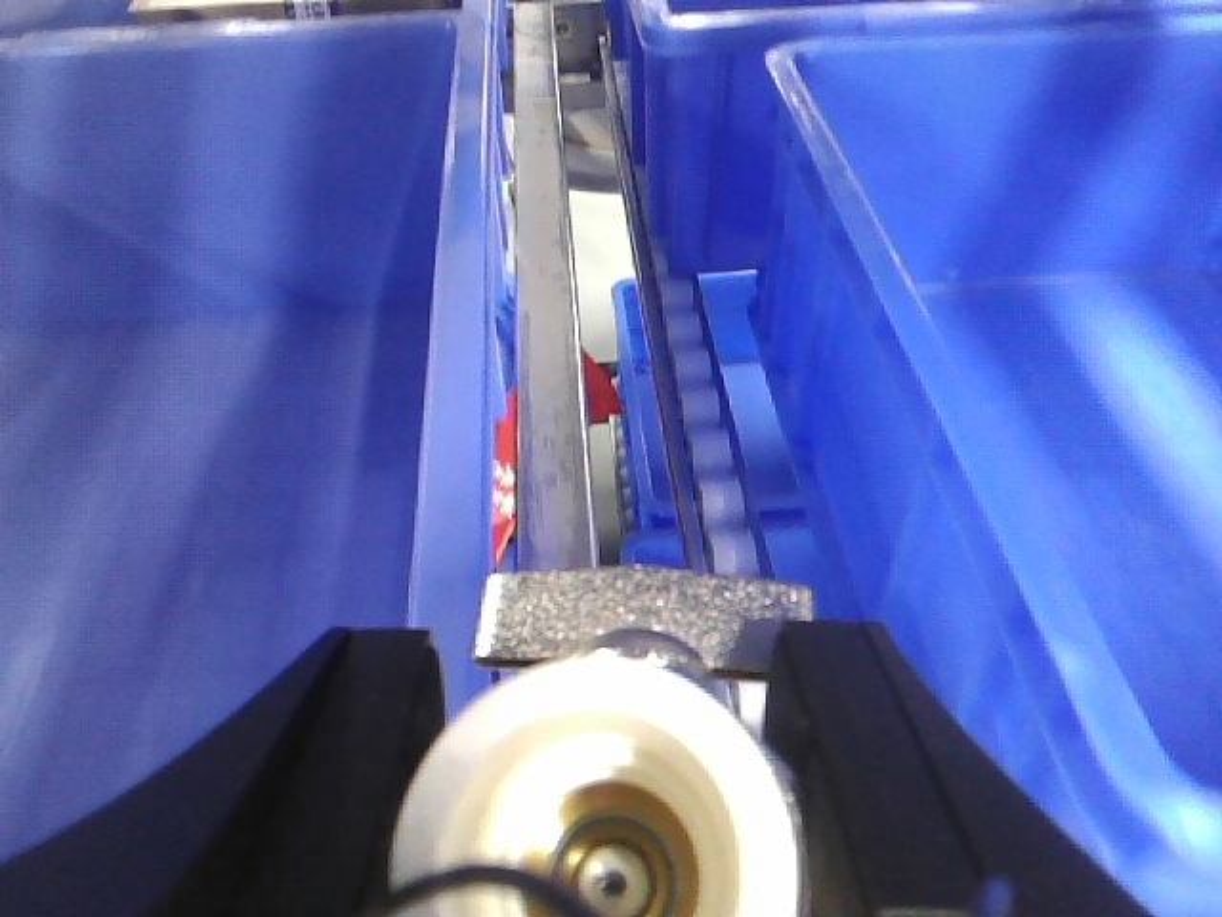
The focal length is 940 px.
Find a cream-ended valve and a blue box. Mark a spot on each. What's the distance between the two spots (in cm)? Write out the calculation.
Cream-ended valve: pixel (600, 772), depth ~ 9.4 cm
Blue box: pixel (990, 300), depth ~ 57.6 cm
Difference in the image plane ~ 26.4 cm
Depth difference = 57.6 - 9.4 = 48.2 cm
Total distance = sqrt(difference in the image plane**2 + depth difference**2) = sqrt(26.4**2 + 48.2**2) = 55.0 cm
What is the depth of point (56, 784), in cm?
35.7
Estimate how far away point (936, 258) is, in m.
0.570
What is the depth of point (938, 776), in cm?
8.2
